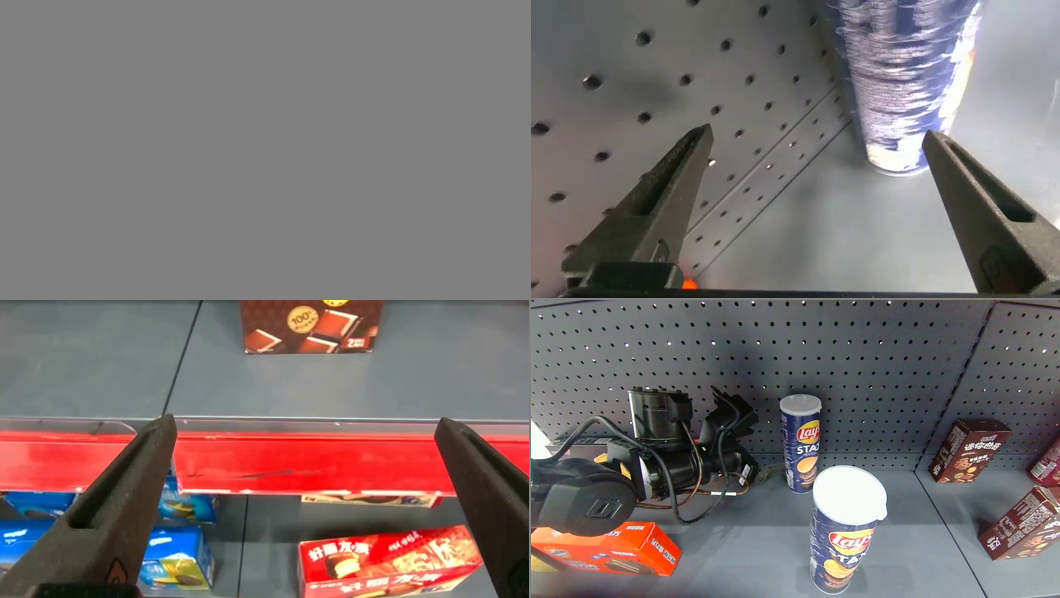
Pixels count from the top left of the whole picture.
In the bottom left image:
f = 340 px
<question>How far away from the viewer does the red box seen at (398, 561) sit? No need to be exact. Tell me briefly.</question>
<answer>About 17 inches from the camera.</answer>
<question>How far away from the viewer does the spot at (342, 528) sit? No need to be exact. Tell me briefly.</question>
<answer>About 22 inches from the camera.</answer>
<question>How far away from the viewer does the spot at (122, 367) sit? No need to be exact. Tell me briefly.</question>
<answer>About 9 inches from the camera.</answer>
